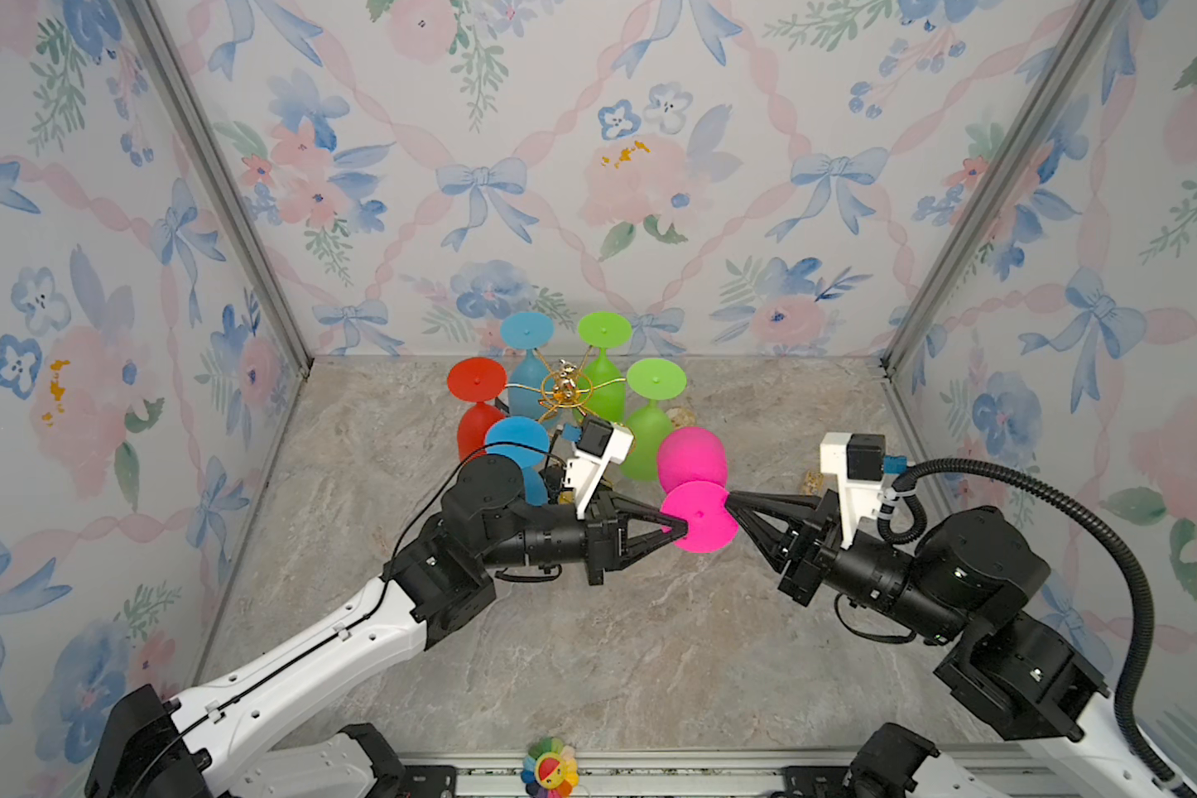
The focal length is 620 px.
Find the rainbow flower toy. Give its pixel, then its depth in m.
(550, 771), 0.766 m
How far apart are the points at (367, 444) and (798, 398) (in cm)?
80.6
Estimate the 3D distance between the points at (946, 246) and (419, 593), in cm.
104.6
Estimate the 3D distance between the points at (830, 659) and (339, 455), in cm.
84.9
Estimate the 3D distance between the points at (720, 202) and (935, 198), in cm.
34.6
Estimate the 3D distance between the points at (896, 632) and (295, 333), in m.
1.153
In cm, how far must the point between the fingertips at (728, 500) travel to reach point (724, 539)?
4.2
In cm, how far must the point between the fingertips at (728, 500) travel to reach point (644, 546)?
9.2
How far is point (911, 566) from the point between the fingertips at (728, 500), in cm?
15.8
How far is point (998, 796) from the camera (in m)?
0.590
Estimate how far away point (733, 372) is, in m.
1.222
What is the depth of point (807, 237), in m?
1.059
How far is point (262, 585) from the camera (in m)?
0.935
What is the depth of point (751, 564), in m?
0.961
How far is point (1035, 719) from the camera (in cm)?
44.4
